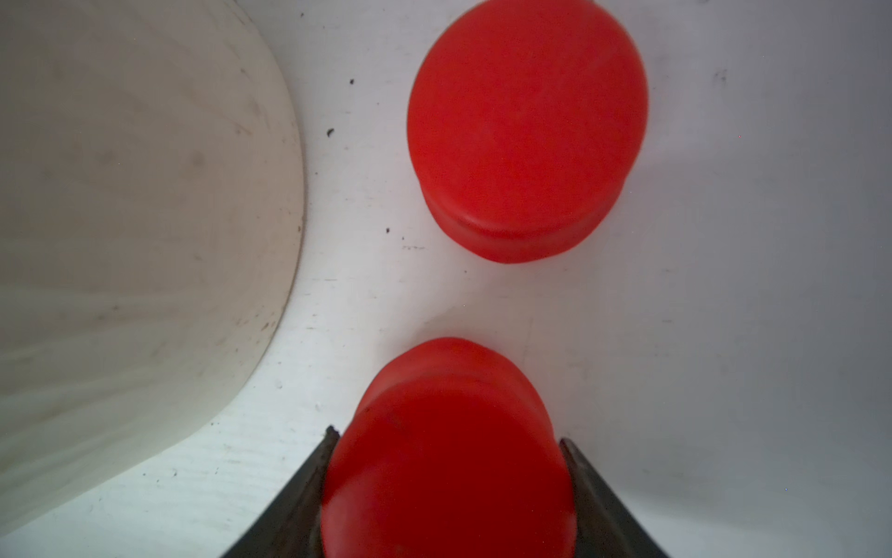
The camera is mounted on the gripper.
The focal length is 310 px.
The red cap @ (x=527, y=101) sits 4in from the gripper's fingertips.
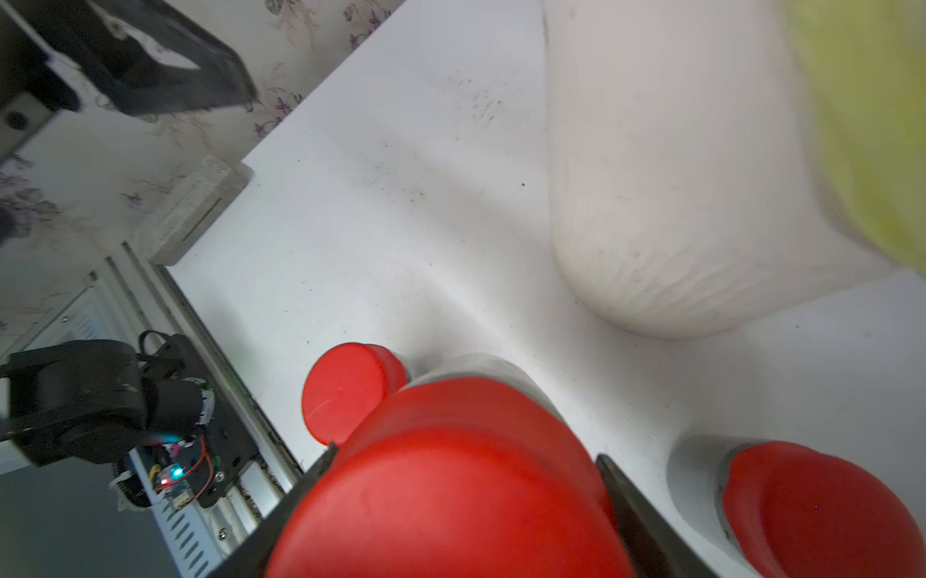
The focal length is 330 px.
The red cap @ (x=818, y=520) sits 7in from the gripper's fingertips.
